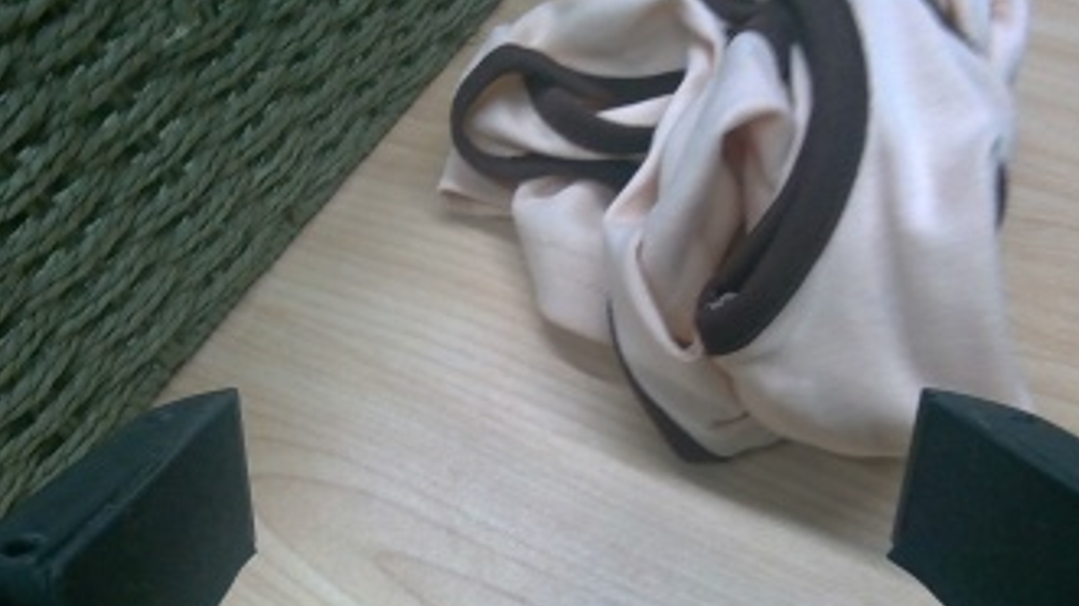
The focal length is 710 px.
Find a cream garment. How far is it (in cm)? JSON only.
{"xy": [735, 151], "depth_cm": 14.2}
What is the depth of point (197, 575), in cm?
7.7
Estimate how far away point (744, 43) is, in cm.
15.0
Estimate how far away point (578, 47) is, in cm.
20.2
